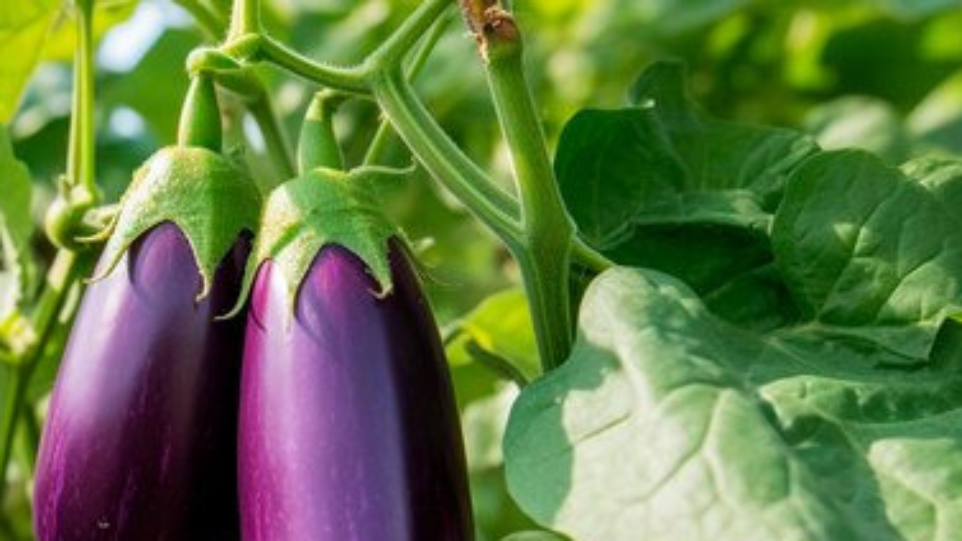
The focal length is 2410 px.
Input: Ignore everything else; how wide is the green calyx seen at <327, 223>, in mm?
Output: 48 millimetres
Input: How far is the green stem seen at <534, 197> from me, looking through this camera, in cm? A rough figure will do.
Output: 68 centimetres
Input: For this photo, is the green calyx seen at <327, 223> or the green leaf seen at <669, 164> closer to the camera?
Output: the green calyx
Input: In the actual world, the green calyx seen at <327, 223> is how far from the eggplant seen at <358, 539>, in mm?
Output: 96 millimetres
